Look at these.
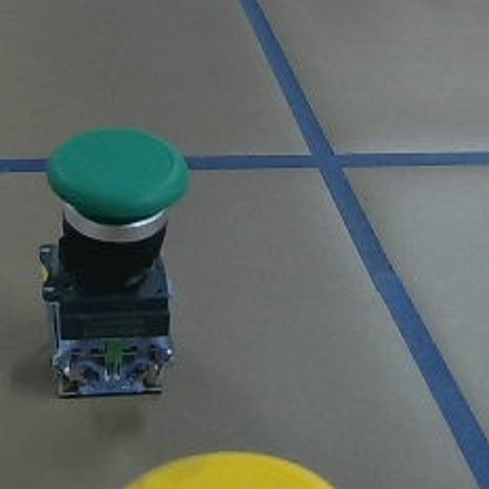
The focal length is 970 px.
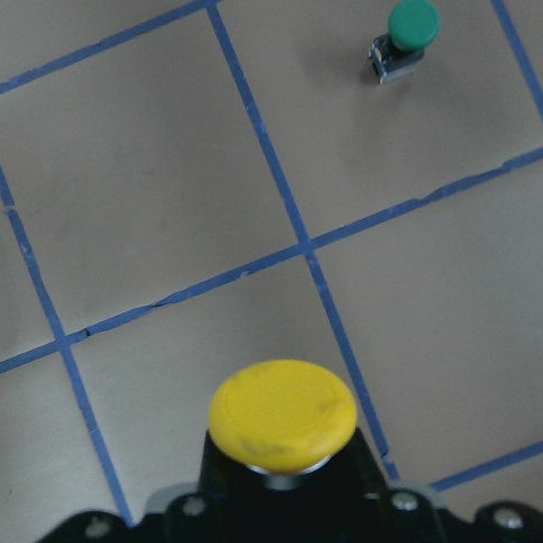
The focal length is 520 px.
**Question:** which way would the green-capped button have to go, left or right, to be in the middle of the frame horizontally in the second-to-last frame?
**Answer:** Right

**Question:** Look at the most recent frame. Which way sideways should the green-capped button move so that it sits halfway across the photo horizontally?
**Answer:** Left

